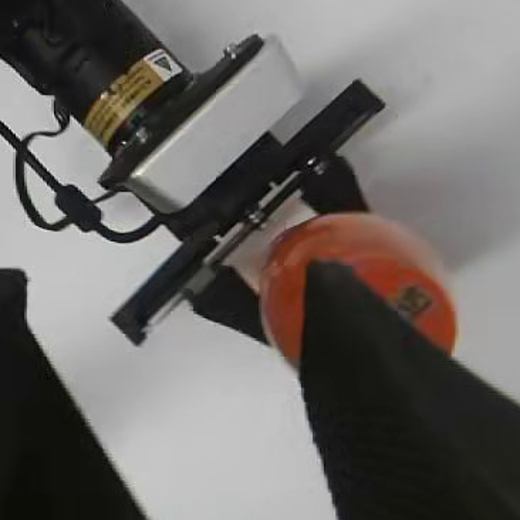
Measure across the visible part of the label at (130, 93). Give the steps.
True span ~ 5.1 cm
Edges: (90, 132), (170, 55)
Span in the image = sqrt((170 - 90)**2 + (132 - 55)**2) = 111 px
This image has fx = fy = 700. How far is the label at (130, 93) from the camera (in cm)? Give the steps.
Distance from the camera = focal length * true span / span in the image = 700 * 5.1 / 111 = 32.2 cm
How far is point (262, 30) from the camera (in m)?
0.428
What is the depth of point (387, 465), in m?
0.081
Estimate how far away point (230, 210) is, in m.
0.289
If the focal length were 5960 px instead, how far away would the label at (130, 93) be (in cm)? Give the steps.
Distance from the camera = focal length * true span / span in the image = 5960 * 5.1 / 111 = 273.8 cm
